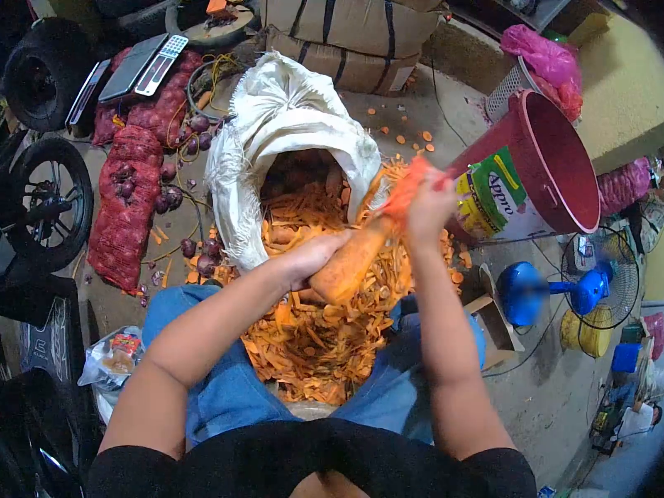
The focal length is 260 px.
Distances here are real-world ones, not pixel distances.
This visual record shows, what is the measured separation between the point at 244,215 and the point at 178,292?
0.313 m

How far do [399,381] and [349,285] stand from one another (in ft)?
0.686

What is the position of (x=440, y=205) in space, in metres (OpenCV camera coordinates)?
(0.140, -0.056, 0.306)

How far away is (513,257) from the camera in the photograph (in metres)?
0.977

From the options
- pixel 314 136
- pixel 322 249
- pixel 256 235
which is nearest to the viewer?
pixel 322 249

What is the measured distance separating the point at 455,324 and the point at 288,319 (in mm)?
406

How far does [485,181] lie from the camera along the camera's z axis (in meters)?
0.645

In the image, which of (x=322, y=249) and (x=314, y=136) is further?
(x=314, y=136)

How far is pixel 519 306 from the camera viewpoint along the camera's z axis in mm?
954

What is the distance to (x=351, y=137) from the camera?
477 mm

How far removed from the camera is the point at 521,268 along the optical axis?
0.984 meters

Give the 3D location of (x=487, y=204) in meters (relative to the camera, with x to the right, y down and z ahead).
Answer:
(0.480, -0.138, 0.677)

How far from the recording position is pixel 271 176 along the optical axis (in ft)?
2.766

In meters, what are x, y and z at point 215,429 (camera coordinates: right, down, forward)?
(-0.174, 0.273, 0.285)

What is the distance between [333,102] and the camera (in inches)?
21.29

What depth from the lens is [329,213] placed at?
2.254ft

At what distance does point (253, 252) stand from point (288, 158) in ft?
1.438

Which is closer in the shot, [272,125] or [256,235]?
[272,125]

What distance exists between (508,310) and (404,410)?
0.923m

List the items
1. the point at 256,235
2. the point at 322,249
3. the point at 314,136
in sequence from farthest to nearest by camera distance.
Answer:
the point at 256,235, the point at 314,136, the point at 322,249

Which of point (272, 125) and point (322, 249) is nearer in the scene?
point (322, 249)

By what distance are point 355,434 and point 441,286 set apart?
0.216 metres

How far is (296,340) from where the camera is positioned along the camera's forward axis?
0.601m
